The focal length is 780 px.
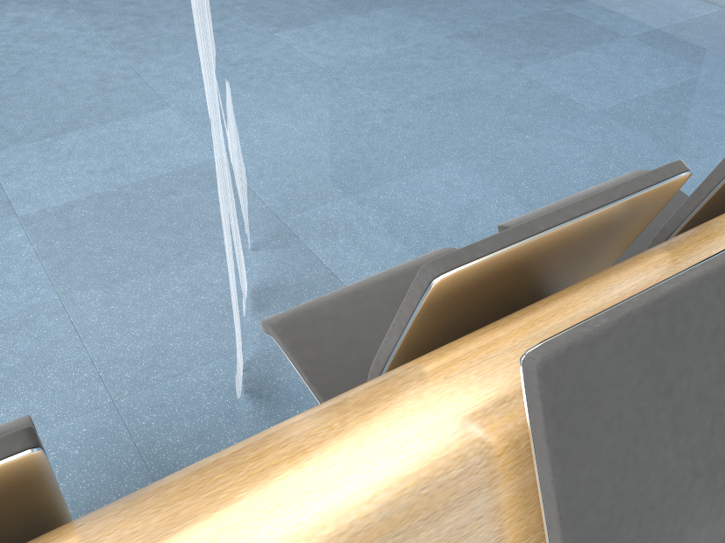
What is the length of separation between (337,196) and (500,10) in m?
2.00

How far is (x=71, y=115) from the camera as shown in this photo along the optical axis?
10.5ft

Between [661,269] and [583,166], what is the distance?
72.3 inches

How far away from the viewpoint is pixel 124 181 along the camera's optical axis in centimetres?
280

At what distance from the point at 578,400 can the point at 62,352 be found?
1.63 m

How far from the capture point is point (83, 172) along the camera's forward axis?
2849mm

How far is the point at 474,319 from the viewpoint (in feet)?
3.92

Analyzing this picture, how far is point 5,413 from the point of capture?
6.40 feet

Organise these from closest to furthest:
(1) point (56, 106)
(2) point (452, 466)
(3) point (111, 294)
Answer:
(2) point (452, 466)
(3) point (111, 294)
(1) point (56, 106)

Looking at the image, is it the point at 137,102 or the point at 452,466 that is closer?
the point at 452,466

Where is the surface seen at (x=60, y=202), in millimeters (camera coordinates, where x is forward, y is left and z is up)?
(2695, 1044, 238)

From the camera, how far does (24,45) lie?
3.78 metres

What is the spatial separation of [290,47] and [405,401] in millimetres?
3112

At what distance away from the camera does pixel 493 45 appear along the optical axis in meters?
3.79

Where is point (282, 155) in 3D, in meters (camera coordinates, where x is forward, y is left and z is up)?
(2.95, 0.30, 0.44)

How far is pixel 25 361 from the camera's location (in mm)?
2093

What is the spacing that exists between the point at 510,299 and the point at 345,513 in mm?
498

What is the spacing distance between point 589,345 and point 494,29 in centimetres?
337

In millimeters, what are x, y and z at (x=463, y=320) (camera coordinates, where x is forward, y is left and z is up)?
(1171, -152, -75)

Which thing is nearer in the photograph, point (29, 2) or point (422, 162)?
point (422, 162)

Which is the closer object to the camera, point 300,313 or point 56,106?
point 300,313

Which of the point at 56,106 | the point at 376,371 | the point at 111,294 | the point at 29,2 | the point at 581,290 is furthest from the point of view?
the point at 29,2

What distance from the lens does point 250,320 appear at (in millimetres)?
2219
